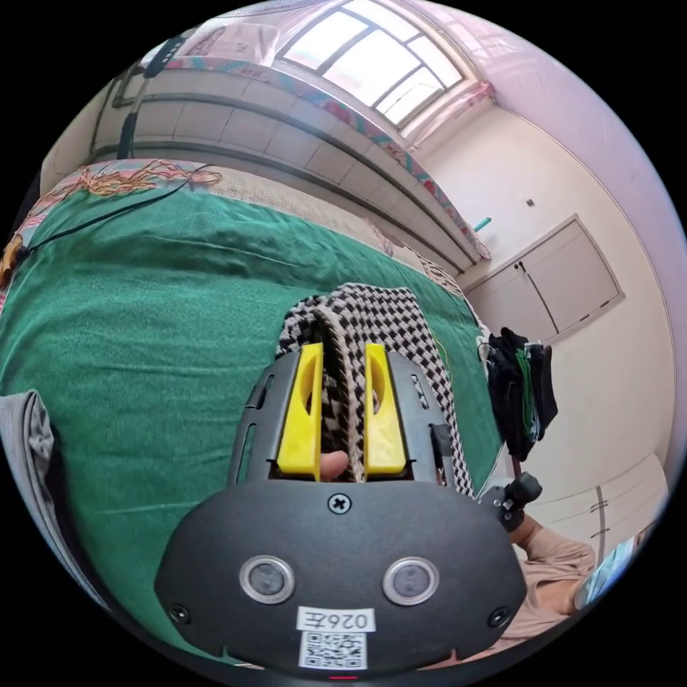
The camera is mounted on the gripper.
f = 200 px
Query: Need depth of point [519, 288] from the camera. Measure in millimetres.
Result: 2129mm
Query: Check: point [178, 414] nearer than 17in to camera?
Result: Yes
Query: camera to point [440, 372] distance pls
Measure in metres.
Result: 0.402m
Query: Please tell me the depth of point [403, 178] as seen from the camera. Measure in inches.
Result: 43.8in
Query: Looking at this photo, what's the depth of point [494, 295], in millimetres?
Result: 2428mm
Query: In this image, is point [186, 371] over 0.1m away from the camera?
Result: Yes
